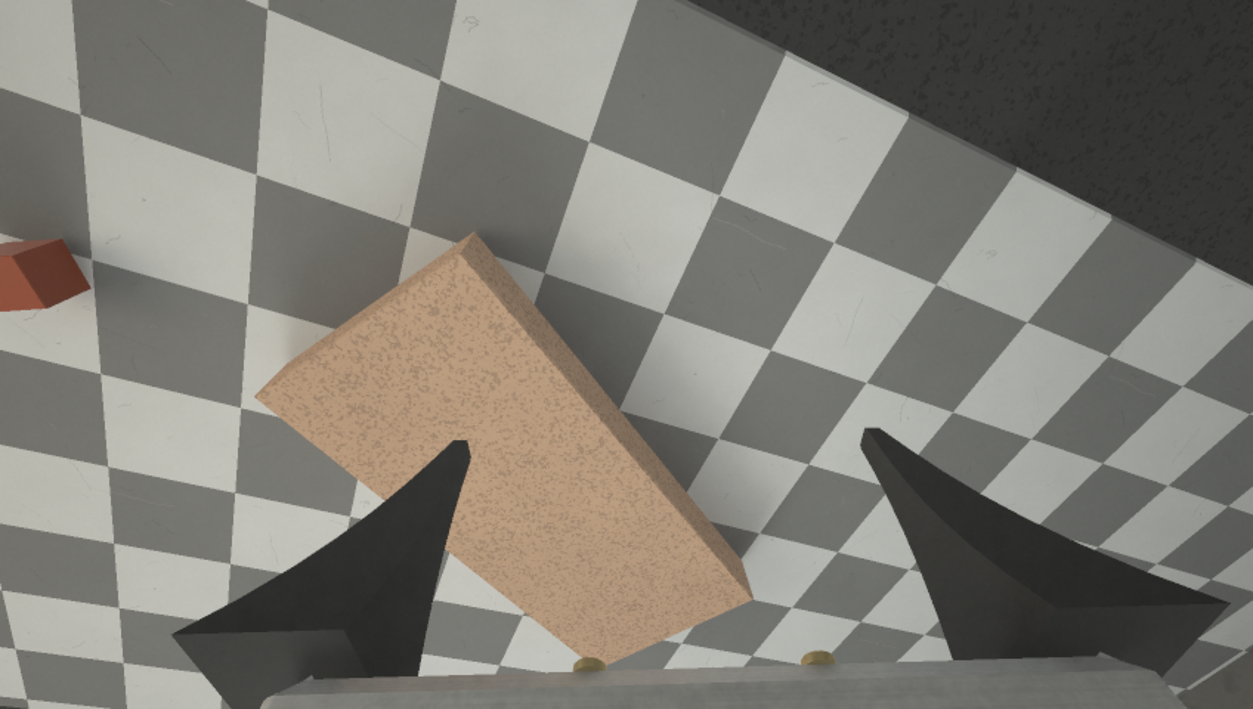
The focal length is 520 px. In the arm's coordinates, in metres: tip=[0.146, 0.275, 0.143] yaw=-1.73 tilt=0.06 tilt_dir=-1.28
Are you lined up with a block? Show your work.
Block: pixel (37, 275)
Going straight down, the gripper lands at: (633, 292)
Offset right in the image ≈ -0.231 m
Offset up in the image ≈ 0.027 m
Image right, in the arm's axes = (cos(yaw), sin(yaw)) = (cos(-1.73), sin(-1.73)) = (-0.159, -0.987)
Image up, in the arm's axes = (-sin(yaw), cos(yaw)) = (0.987, -0.159)
Move = offset right × image right + offset up × image up = -0.231 × (-0.159, -0.987) + 0.027 × (0.987, -0.159) = (0.063, 0.224) m
New position = tip + move = (0.146, 0.275) + (0.063, 0.224) = (0.209, 0.499) m
Distance to move = √(0.063² + 0.224²) = 0.233 m
Lined up (within 0.02 m)? 0.233 ≥ 0.02, so no
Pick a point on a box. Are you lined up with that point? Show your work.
Box: pixel (535, 451)
Going straight down, the gripper lands at: (633, 292)
Offset right in the image ≈ -0.049 m
Offset up in the image ≈ -0.066 m
Image right, in the arm's axes = (cos(yaw), sin(yaw)) = (cos(-1.73), sin(-1.73)) = (-0.159, -0.987)
Image up, in the arm's axes = (-sin(yaw), cos(yaw)) = (0.987, -0.159)
Move = offset right × image right + offset up × image up = -0.049 × (-0.159, -0.987) + (-0.066) × (0.987, -0.159) = (-0.057, 0.059) m
New position = tip + move = (0.146, 0.275) + (-0.057, 0.059) = (0.089, 0.334) m
Distance to move = √((-0.057)² + 0.059²) = 0.082 m
Lined up (within 0.02 m)? 0.082 ≥ 0.02, so no
